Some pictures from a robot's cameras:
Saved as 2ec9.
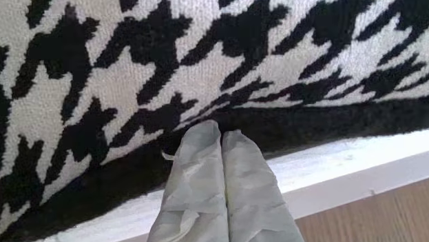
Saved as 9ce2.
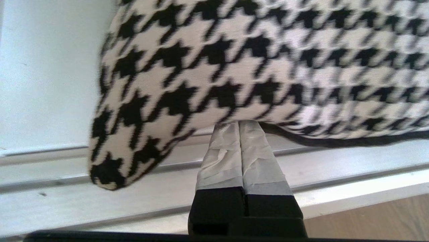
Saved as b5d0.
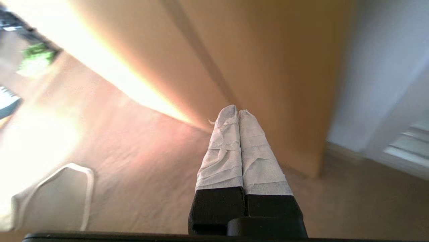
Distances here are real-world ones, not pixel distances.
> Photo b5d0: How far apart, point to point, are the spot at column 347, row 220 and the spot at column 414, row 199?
17.0 centimeters
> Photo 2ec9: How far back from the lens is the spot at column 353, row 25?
12.5 centimeters
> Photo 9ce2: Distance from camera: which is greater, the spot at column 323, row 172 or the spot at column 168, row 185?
the spot at column 323, row 172
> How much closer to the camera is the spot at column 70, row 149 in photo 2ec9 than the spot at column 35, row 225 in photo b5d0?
94.7 centimeters
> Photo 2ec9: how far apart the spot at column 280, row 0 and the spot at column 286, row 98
3.7 centimeters
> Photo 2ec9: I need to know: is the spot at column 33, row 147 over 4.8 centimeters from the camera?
yes
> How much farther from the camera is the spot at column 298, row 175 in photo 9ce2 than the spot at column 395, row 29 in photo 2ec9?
10.6 centimeters
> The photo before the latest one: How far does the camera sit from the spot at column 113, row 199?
19.3 centimeters
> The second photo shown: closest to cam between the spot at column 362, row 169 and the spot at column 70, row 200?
the spot at column 70, row 200
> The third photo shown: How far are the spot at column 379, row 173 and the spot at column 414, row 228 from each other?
14.2 centimeters
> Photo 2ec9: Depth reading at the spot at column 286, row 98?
14.0 centimeters
